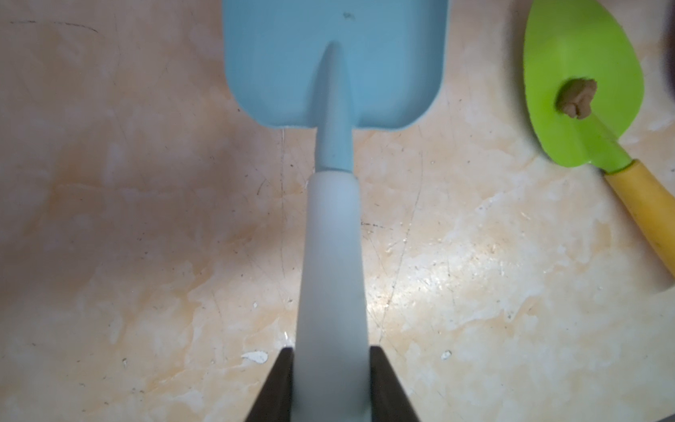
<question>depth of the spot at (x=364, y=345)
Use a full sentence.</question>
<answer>The z-distance from the camera to the spot at (x=364, y=345) is 7.7 cm.</answer>
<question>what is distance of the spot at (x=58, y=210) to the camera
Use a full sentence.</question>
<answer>The picture puts the spot at (x=58, y=210) at a depth of 15.9 cm.</answer>
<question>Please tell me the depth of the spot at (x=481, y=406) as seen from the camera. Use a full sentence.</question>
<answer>The range from the camera to the spot at (x=481, y=406) is 19.3 cm.</answer>
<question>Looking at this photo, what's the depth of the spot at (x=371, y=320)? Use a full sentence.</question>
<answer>The distance from the camera to the spot at (x=371, y=320) is 18.1 cm.</answer>
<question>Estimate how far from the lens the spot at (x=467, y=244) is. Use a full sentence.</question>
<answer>The distance between the camera and the spot at (x=467, y=244) comes out to 18.0 cm.</answer>
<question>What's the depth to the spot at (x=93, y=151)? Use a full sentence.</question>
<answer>In camera coordinates, the spot at (x=93, y=151) has a depth of 15.7 cm.</answer>
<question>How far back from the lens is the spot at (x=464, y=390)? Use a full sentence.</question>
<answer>The estimated depth of the spot at (x=464, y=390) from the camera is 19.1 cm.</answer>
